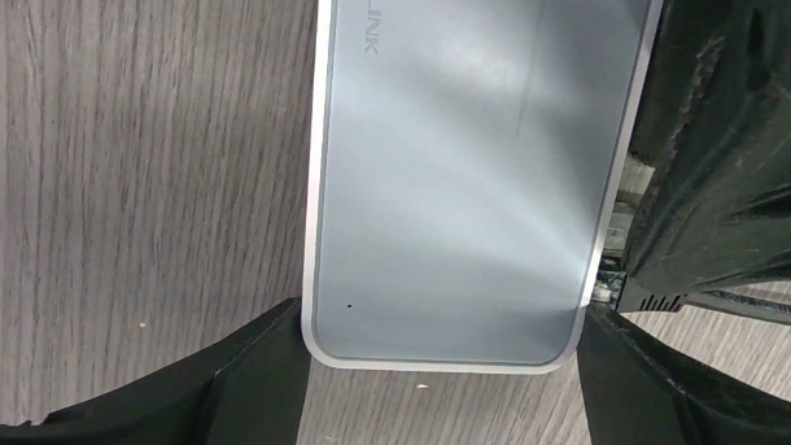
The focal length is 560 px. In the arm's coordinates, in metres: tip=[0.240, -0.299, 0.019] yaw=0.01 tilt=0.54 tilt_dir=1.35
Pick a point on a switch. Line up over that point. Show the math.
Switch: pixel (471, 149)
Spot straight below the gripper: (439, 310)
Error right in the image ≈ 0.005 m
Error up in the image ≈ 0.045 m
Image right, in the arm's axes = (cos(yaw), sin(yaw)) = (cos(0.01), sin(0.01)) = (1.000, 0.010)
Image up, in the arm's axes = (-sin(yaw), cos(yaw)) = (-0.010, 1.000)
Move = error right × image right + error up × image up = 0.005 × (1.000, 0.010) + 0.045 × (-0.010, 1.000) = (0.005, 0.045) m
Target = tip + move = (0.240, -0.299) + (0.005, 0.045) = (0.245, -0.254) m
Length of the move = √(0.005² + 0.045²) = 0.045 m
Lined up already (within 0.02 m)? 0.045 ≥ 0.02, so no
